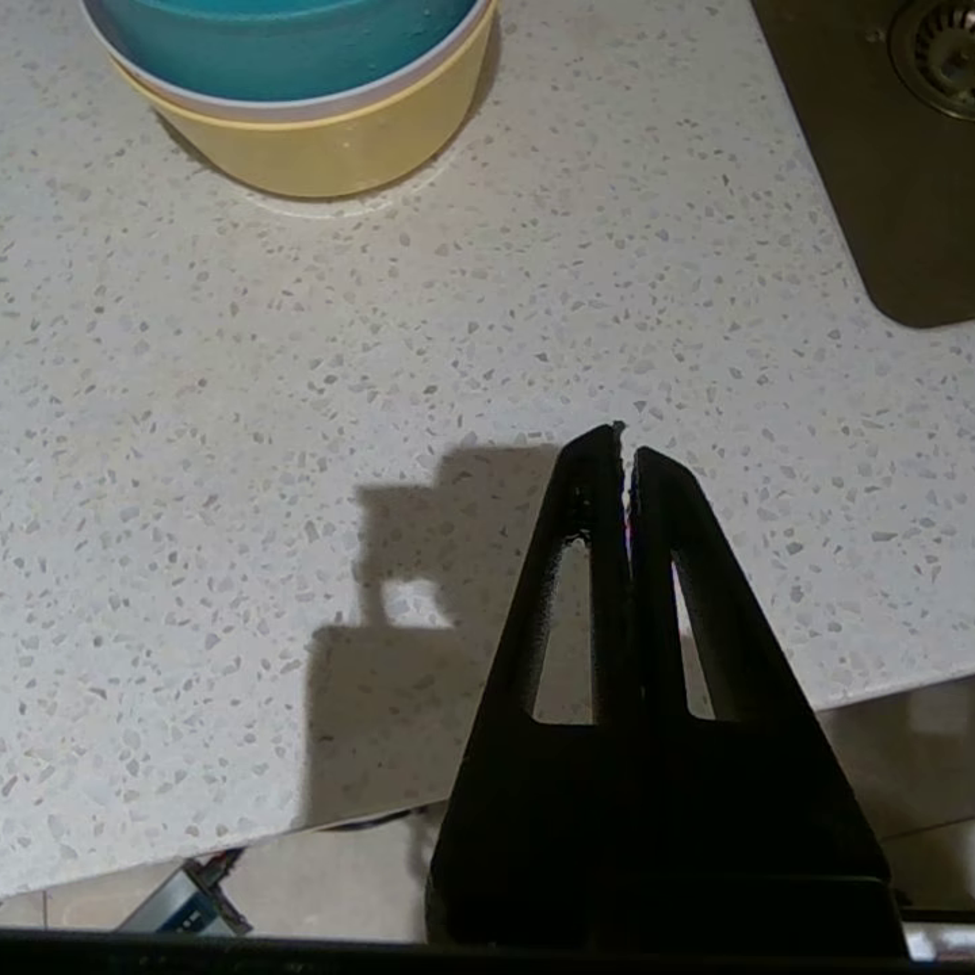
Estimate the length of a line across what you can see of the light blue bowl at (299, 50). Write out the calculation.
True size: about 8.2 cm
Endpoints: (122, 50), (427, 50)
Size in pixels = 427 - 122 = 305 px
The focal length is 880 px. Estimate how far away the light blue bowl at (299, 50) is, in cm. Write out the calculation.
Depth = focal length * true size / size in pixels = 880 * 8.2 / 305 = 23.7 cm
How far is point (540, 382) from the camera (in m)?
0.258
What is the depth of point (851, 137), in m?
0.286
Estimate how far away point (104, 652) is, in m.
0.238
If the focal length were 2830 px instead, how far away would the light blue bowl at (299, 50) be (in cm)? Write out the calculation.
Depth = focal length * true size / size in pixels = 2830 * 8.2 / 305 = 76.1 cm
